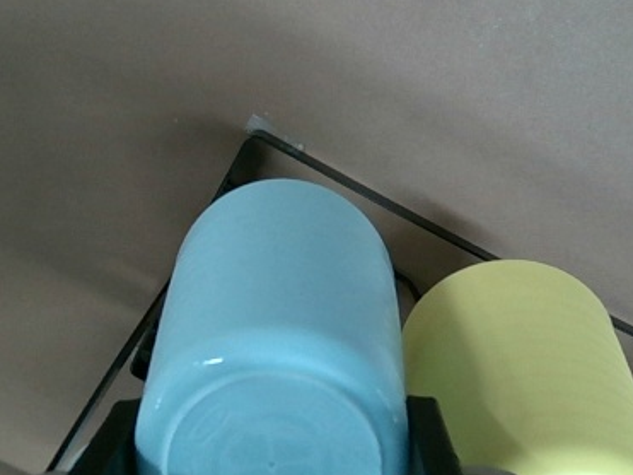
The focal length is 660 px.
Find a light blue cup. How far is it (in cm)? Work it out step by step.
Location: (272, 393)
Edges: (147, 375), (403, 375)
Size in the image = 403 - 147 = 256 px
Physical size ≈ 5.4 cm
Distance = focal length · physical size / size in the image = 660 · 5.4 / 256 = 13.9 cm
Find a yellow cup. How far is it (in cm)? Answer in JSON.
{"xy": [536, 376], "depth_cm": 17.9}
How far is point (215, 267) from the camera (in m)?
0.163
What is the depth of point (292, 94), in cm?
29.1
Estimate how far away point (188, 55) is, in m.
0.288
